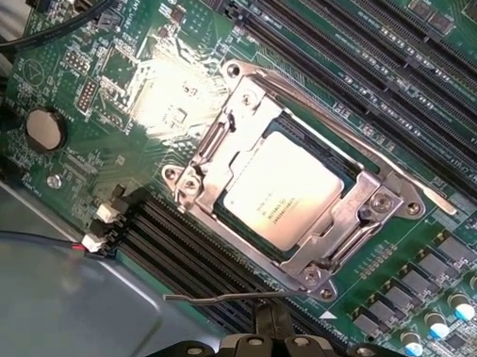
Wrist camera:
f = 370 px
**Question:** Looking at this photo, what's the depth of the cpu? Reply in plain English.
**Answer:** About 15.8 cm from the camera.

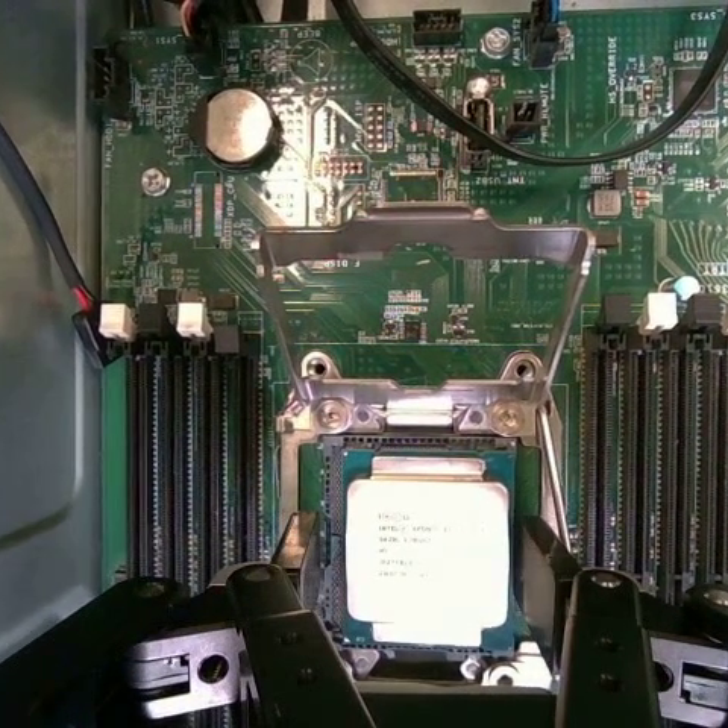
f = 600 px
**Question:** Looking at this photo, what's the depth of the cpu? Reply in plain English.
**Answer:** About 15.5 cm from the camera.

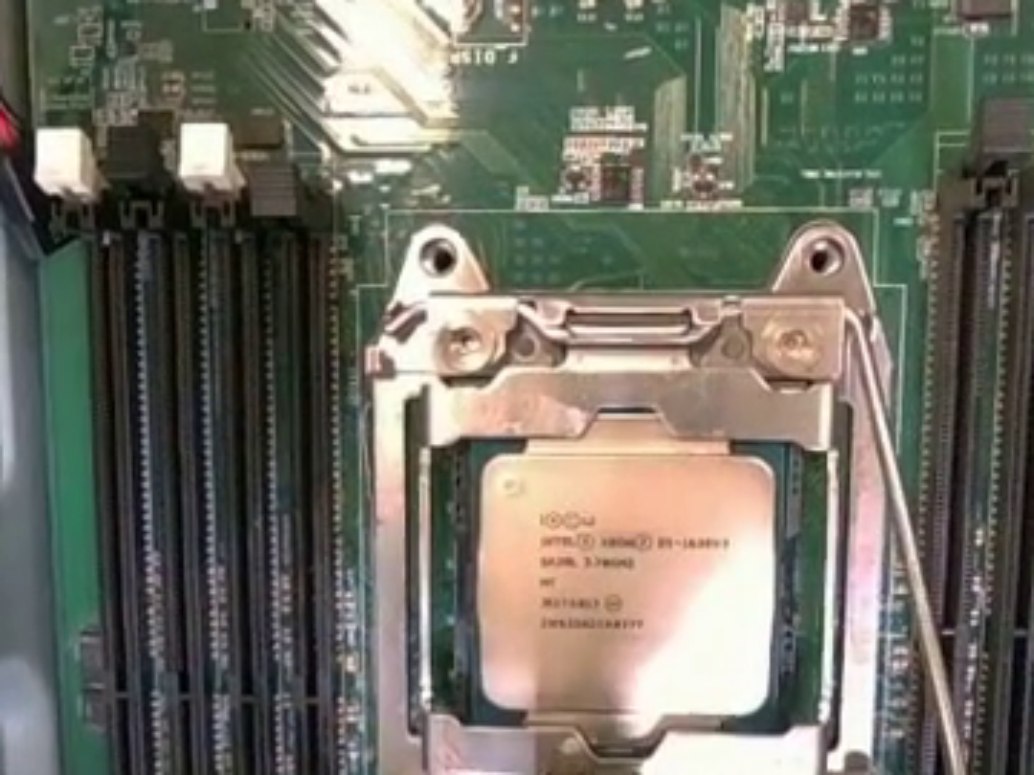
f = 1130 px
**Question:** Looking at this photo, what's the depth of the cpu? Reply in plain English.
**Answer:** About 16.3 cm from the camera.

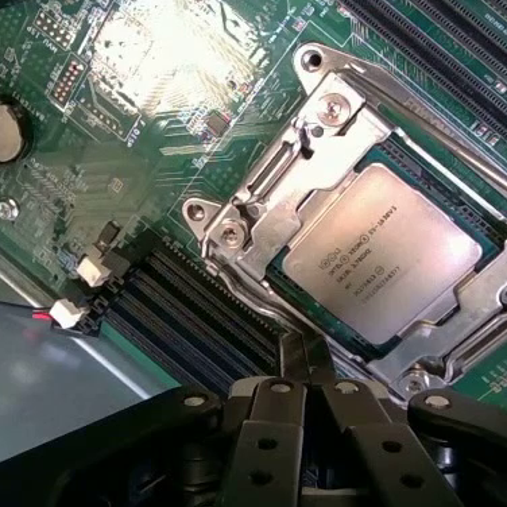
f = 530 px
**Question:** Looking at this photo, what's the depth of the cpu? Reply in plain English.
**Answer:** About 14.1 cm from the camera.

